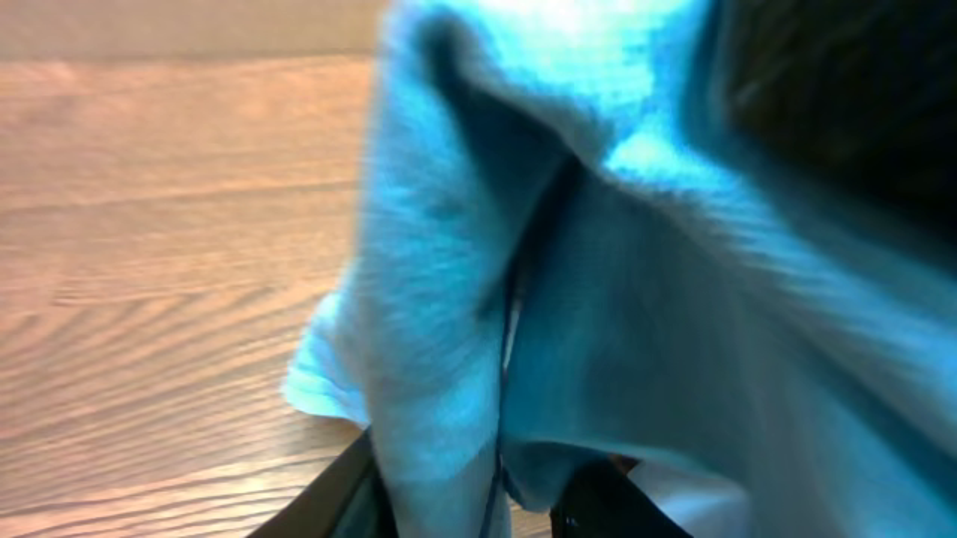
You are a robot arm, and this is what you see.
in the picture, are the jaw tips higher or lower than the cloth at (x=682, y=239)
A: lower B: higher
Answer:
A
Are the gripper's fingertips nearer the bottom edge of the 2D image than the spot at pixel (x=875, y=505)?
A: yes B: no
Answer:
B
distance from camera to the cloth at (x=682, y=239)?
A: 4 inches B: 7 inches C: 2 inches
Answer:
C
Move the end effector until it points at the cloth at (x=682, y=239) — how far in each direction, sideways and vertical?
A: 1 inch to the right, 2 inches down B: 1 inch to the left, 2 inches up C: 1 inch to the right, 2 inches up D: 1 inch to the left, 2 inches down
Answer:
C
